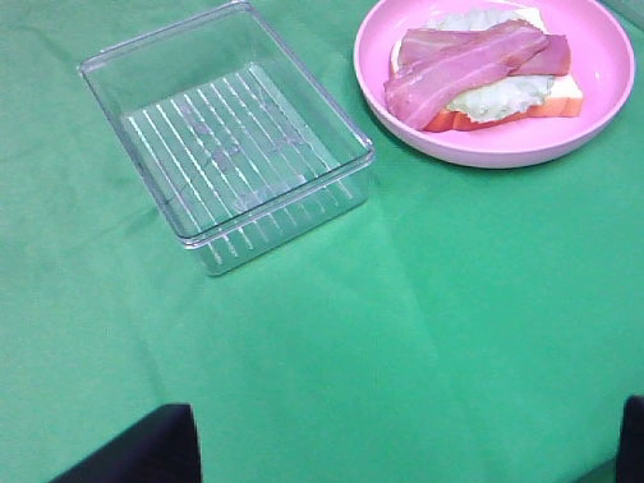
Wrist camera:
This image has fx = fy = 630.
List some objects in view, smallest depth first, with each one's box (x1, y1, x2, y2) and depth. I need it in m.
bacon slice: [385, 19, 549, 129]; 0.458 m
bread slice: [390, 8, 584, 133]; 0.466 m
clear plastic basket: [79, 1, 374, 275]; 0.468 m
bacon slice: [397, 28, 571, 75]; 0.481 m
pink plate: [354, 0, 635, 167]; 0.494 m

